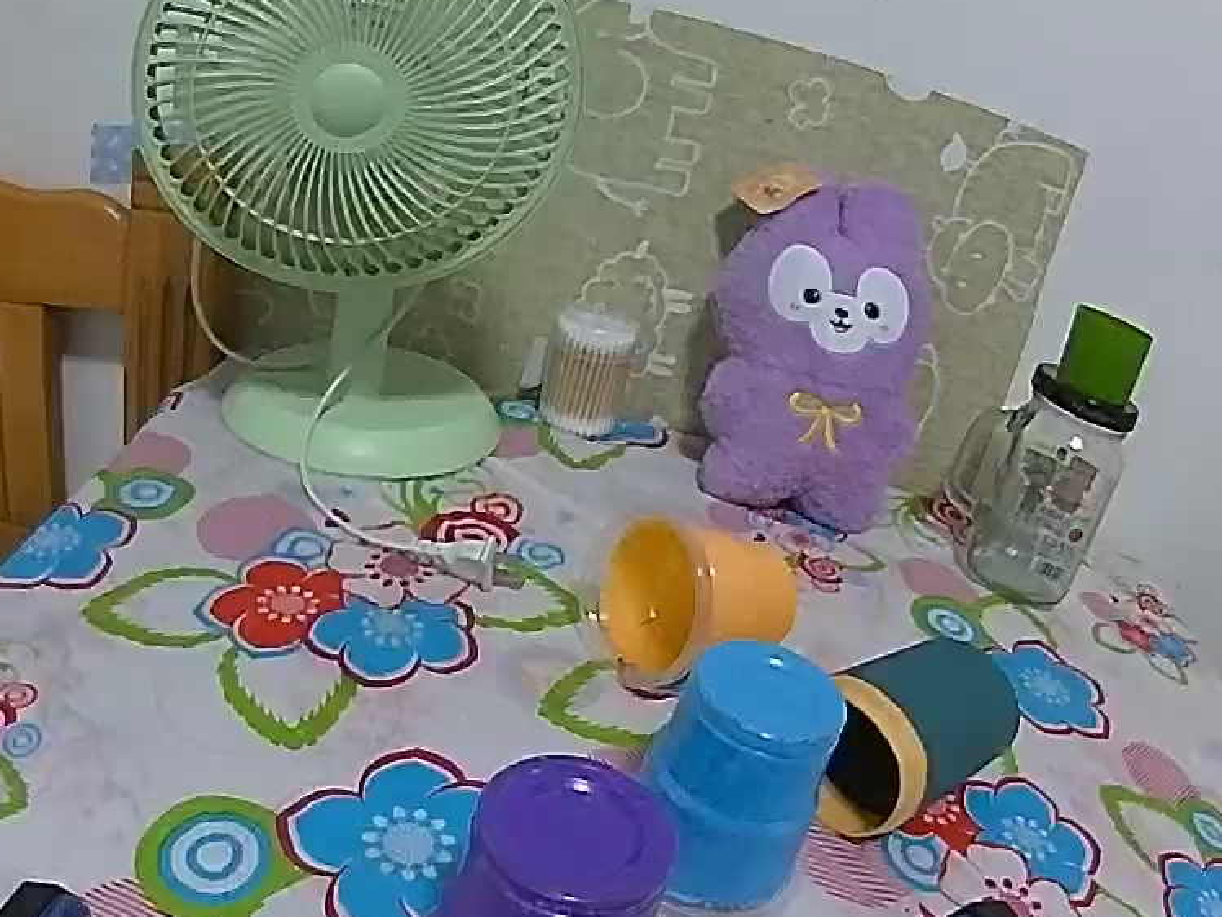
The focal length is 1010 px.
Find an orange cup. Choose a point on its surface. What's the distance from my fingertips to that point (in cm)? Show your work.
Where the fingertips would meet: at (502, 865), depth ≈ 13.1 cm
Orange cup: at (681, 589), depth ≈ 43.9 cm
Forward = object depth - fingertip depth = 43.9 - 13.1 = 30.8 cm
Right of the fingertips ≈ 7.9 cm
Down from the fingertips ≈ -4.1 cm
Total distance = √(forward² + right² + down²) = √(30.8² + 7.9² + (-4.1)²) = 32.1 cm
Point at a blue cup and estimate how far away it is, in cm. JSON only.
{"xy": [744, 744], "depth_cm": 29.9}
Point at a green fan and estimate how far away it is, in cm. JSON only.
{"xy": [354, 59], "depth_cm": 40.0}
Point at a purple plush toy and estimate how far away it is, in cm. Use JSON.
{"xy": [818, 302], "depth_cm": 57.2}
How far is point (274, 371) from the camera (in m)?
0.615
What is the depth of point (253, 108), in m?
0.414
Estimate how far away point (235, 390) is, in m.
0.602
